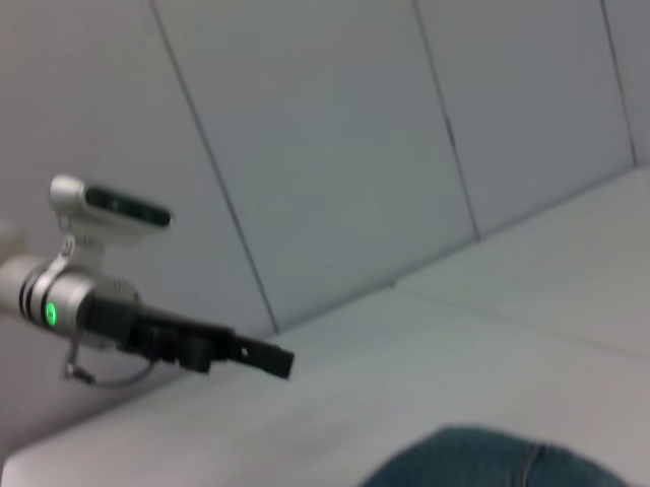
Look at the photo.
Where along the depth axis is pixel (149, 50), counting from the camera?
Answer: Maybe 31.6 in.
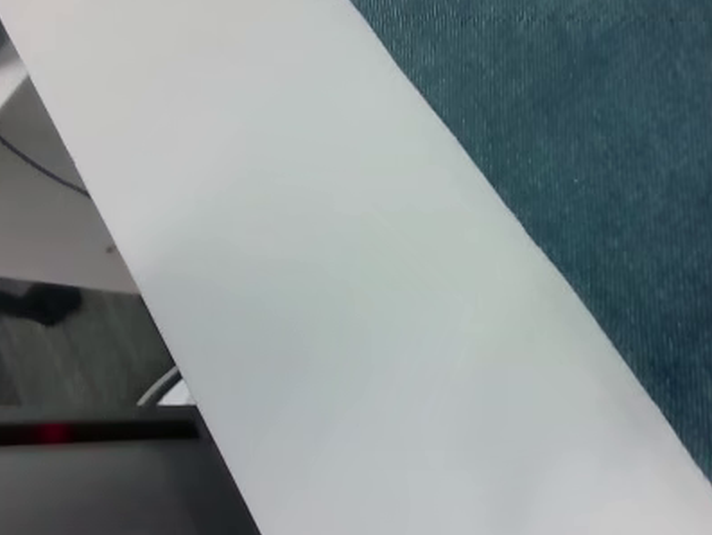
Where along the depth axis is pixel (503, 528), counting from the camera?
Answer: Maybe 10.1 in.
